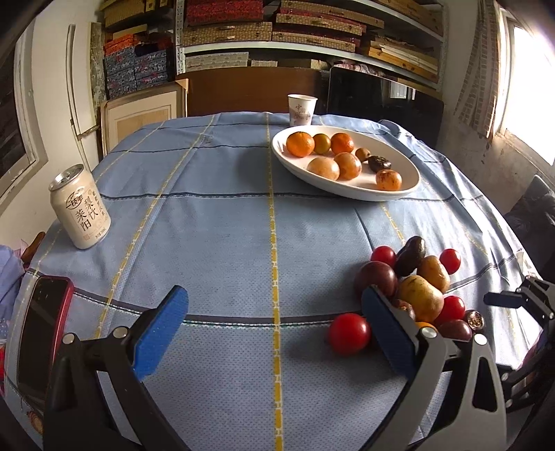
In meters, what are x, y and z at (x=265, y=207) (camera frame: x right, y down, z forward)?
(-0.011, -0.025, 0.257)

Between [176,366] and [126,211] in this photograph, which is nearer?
[176,366]

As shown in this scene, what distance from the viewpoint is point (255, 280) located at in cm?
18.5

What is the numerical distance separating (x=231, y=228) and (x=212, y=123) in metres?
0.42

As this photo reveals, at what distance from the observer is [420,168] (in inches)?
15.22

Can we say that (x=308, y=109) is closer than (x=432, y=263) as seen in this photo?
No

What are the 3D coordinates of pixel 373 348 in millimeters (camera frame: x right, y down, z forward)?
(79, 95, 138)

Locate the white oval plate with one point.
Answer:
(399, 187)

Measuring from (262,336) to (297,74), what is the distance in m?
1.38

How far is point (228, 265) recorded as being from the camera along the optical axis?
19.4cm

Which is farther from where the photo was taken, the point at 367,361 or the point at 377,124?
the point at 377,124

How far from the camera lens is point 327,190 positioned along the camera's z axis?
263mm

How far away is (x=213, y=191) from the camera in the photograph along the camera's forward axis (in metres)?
0.28

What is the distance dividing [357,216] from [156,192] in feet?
0.91

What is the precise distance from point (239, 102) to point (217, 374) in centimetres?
136.4

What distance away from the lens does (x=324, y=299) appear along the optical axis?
17.4 centimetres

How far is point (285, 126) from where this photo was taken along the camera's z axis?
1.678 feet

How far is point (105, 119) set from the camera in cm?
95.5
